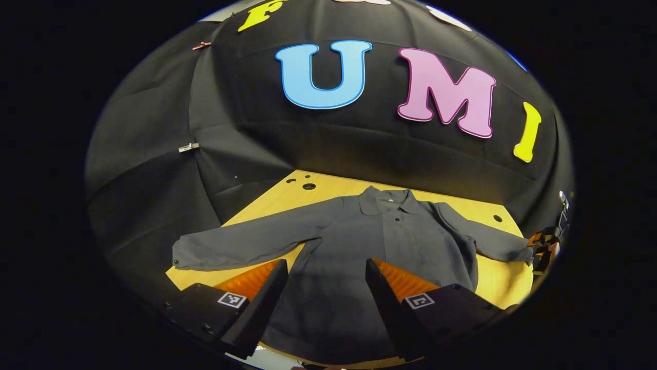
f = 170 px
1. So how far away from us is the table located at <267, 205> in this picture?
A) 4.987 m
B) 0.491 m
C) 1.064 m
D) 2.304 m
B)
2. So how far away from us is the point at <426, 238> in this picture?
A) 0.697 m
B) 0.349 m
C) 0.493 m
B)
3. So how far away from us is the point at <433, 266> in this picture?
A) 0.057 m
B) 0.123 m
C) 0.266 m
C)
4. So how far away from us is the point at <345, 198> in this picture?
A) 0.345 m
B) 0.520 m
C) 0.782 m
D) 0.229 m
B)
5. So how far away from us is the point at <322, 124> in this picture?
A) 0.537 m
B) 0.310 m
A)
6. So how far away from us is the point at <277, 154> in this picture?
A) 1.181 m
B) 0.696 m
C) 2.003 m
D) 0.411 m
B)
